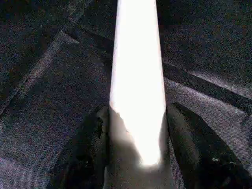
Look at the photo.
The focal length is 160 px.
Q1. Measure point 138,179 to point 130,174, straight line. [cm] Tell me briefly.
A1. Going straight from point 138,179 to point 130,174 covers 0.4 cm.

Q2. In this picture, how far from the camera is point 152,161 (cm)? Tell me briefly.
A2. The depth of point 152,161 is 8.3 cm.

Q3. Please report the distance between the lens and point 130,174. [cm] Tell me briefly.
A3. The camera is separated from point 130,174 by 8.1 cm.

